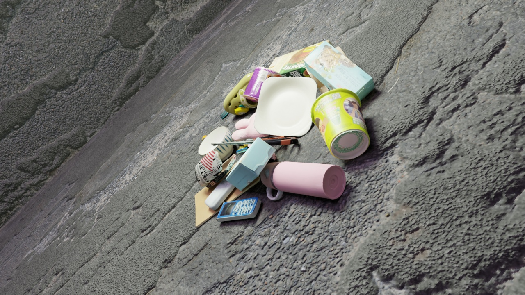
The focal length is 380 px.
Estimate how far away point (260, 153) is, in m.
0.955
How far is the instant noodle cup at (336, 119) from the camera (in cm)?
77.7
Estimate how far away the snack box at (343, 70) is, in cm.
91.0
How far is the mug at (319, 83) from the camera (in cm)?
99.1
